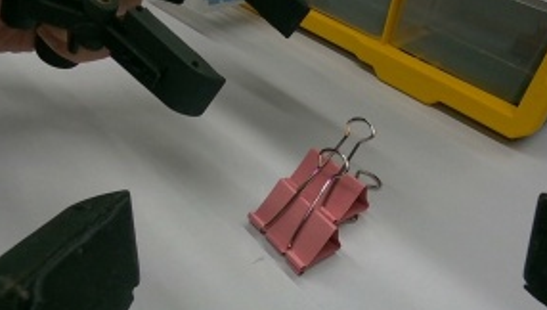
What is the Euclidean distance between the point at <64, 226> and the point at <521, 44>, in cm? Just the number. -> 29.5
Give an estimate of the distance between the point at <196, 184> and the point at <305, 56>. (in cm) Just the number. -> 18.7
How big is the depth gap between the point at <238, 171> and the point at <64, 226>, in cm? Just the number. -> 17.1
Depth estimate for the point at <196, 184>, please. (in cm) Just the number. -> 23.3
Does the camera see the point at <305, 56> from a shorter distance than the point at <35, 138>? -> No
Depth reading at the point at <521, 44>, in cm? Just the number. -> 27.2
